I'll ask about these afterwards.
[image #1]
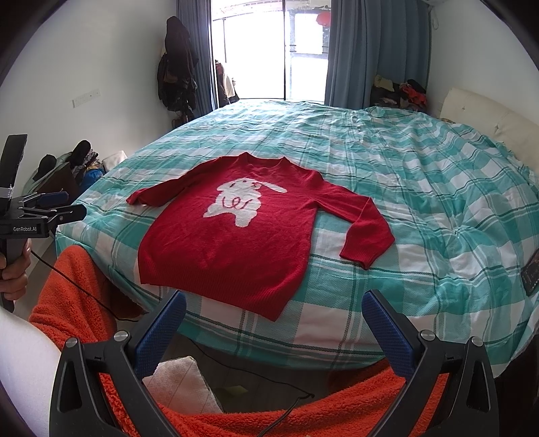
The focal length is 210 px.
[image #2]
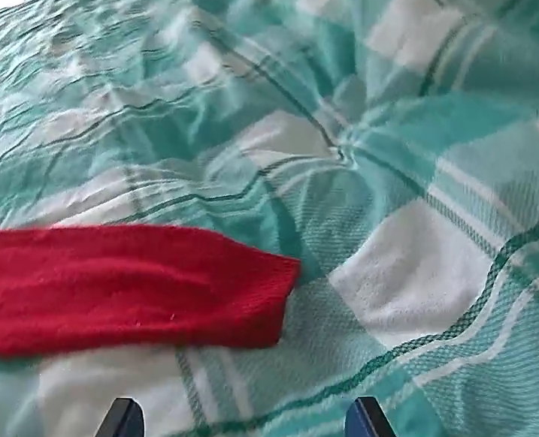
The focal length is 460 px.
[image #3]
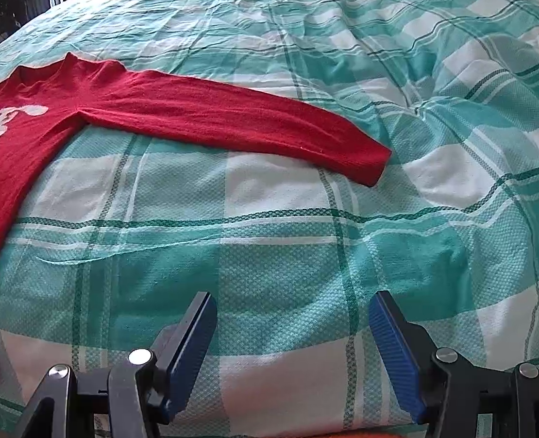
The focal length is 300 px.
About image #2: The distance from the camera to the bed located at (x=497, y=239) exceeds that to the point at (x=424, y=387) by 0.030 metres.
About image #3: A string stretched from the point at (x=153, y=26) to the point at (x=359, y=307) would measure 0.656 metres.
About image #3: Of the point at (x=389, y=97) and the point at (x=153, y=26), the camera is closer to the point at (x=389, y=97).
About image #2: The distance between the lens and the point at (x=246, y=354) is 0.223 metres.
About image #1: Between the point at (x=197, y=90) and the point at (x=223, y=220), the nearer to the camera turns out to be the point at (x=223, y=220).
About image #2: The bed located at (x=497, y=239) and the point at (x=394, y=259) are 0.061 metres apart.
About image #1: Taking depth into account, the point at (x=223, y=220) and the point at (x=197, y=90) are 2.749 metres apart.
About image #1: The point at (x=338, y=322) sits 0.293 metres from the camera.
